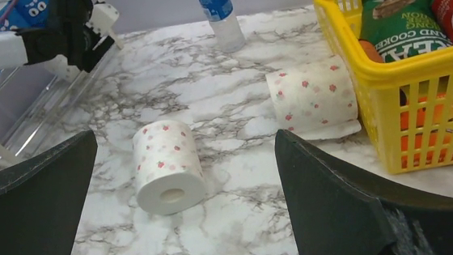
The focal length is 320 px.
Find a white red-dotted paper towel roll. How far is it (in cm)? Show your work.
Pixel: (313, 97)
Endpoints: (305, 64), (324, 139)
Span in the image = sqrt((324 - 305)^2 + (139 - 64)^2) = 77 px
True span: about 11.8 cm
Distance = focal length * true span / span in the image = 320 * 11.8 / 77 = 49.0 cm
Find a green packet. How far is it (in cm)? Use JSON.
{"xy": [400, 24], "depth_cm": 50.6}
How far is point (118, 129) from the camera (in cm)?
73.0
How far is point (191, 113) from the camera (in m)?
0.673
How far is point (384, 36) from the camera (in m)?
0.519
